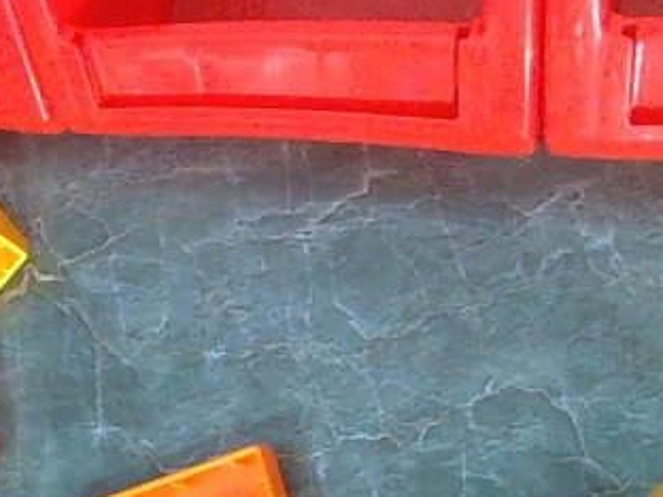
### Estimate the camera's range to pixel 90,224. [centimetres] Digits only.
24

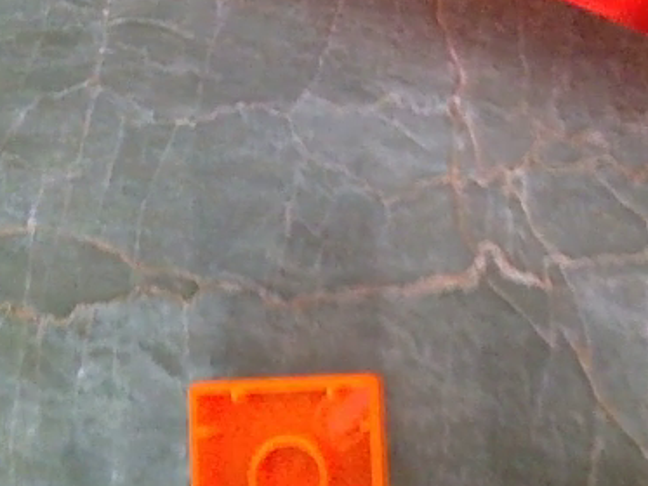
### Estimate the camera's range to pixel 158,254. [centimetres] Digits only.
13

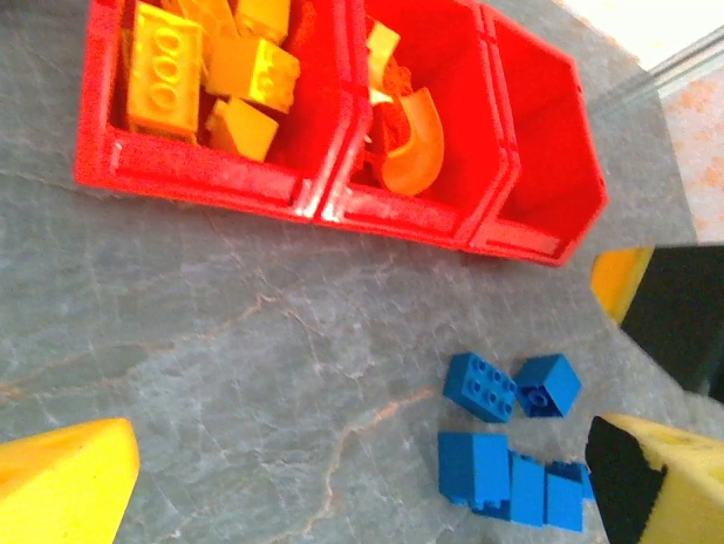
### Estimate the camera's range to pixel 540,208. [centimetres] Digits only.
41

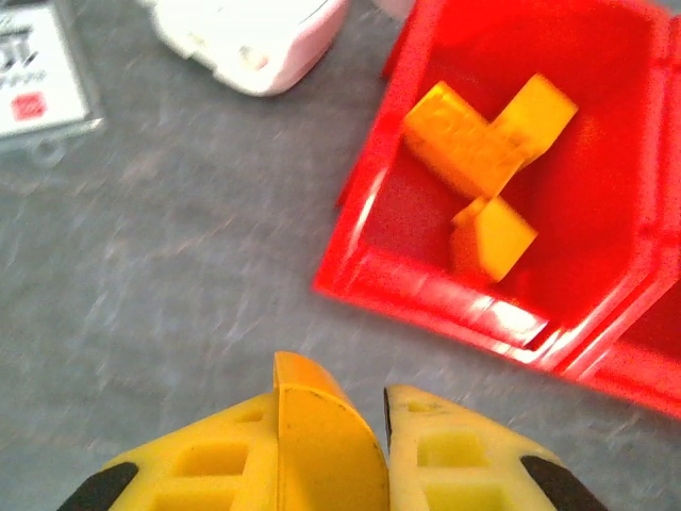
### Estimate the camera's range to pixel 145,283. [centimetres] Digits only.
20

